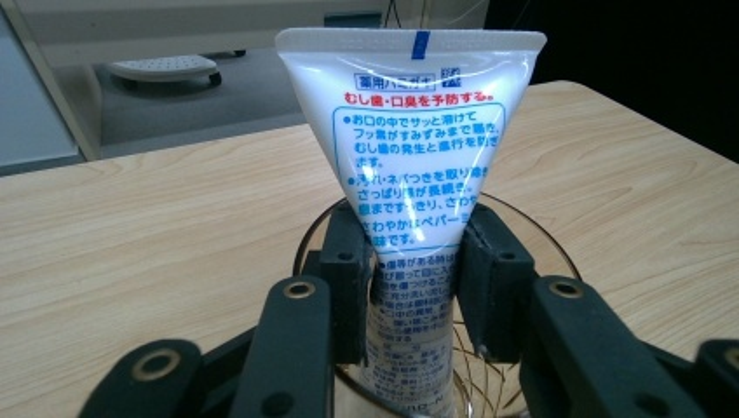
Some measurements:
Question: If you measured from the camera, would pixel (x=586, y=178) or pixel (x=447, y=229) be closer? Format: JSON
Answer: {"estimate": "pixel (x=447, y=229)"}

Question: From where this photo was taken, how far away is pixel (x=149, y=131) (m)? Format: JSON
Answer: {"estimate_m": 1.402}

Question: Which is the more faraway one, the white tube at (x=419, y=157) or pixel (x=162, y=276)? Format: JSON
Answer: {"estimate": "pixel (x=162, y=276)"}

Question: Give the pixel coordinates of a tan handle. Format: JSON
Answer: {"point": null}

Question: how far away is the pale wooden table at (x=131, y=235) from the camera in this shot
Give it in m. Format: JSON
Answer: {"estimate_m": 0.231}

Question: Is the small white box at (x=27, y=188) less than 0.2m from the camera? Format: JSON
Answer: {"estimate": null}

